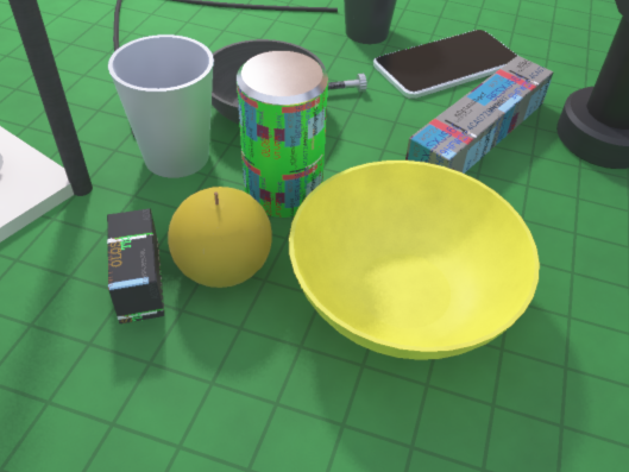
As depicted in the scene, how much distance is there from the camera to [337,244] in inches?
19.37

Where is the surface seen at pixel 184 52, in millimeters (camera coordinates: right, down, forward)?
(-108, -153, 536)

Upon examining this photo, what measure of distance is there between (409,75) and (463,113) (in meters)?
0.116

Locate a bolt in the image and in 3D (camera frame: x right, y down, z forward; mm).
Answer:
(351, 83), at (38, -154, 642)

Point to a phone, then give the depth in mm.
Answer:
[444,63], 681 mm

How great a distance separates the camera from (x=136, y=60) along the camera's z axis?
530mm

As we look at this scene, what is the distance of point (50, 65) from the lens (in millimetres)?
453

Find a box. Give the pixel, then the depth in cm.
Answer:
(134,266), 44.2 cm

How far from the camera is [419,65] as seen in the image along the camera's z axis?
2.217ft

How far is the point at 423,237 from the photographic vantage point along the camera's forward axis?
50.8 cm

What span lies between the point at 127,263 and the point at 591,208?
0.386 meters

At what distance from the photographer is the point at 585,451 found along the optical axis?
40.3 cm

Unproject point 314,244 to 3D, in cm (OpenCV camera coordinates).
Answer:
(0.0, 0.6, 47.4)

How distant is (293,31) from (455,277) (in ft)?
1.260

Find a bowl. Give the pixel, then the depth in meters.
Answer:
(413, 258), 0.500 meters

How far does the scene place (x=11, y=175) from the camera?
0.538 meters

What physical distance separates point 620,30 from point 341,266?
12.39 inches

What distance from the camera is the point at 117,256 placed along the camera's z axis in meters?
0.448
